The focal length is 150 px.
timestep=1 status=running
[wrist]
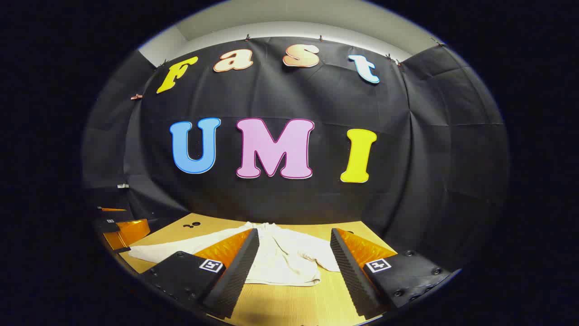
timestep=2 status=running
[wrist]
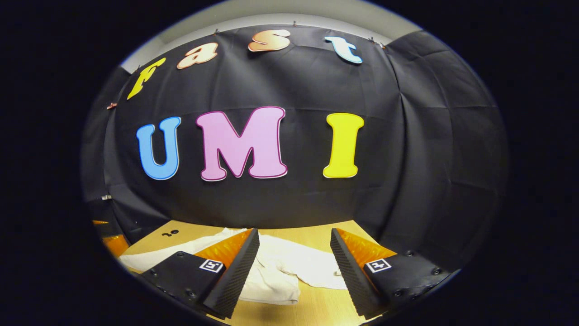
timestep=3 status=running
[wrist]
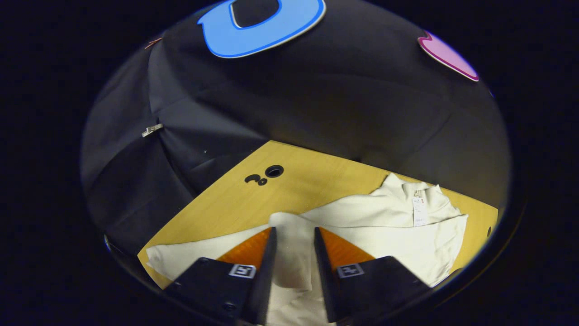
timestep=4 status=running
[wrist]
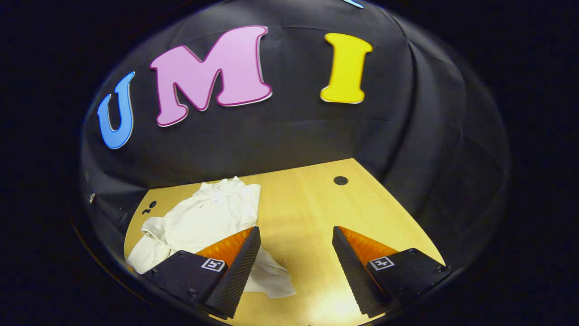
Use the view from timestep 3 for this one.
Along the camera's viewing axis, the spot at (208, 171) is 61.2cm out.
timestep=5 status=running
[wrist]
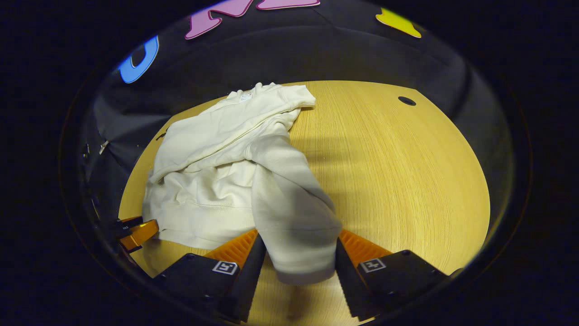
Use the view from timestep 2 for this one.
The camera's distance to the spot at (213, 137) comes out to 49.3cm.
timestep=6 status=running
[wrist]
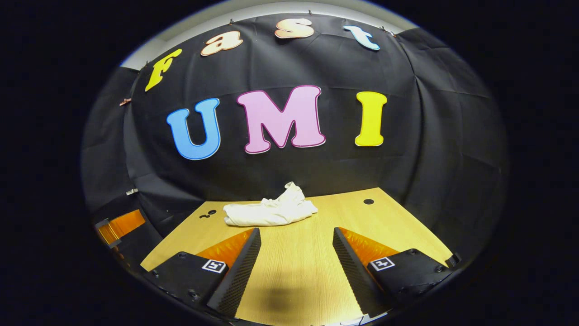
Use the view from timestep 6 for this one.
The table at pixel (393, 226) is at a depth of 41.0cm.
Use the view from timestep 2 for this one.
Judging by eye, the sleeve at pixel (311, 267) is 36.9cm from the camera.
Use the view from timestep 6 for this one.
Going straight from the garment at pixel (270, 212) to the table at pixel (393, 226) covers 53.9cm.
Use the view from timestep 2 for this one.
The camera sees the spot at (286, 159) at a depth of 56.3cm.
